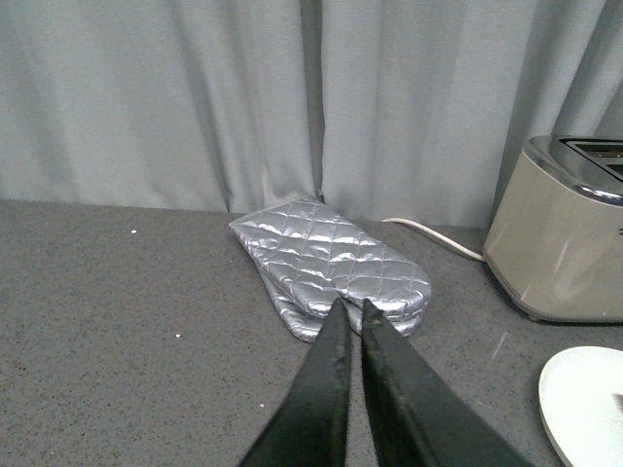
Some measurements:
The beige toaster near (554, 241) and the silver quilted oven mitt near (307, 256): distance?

0.28 m

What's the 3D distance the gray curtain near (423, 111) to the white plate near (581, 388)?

0.38 m

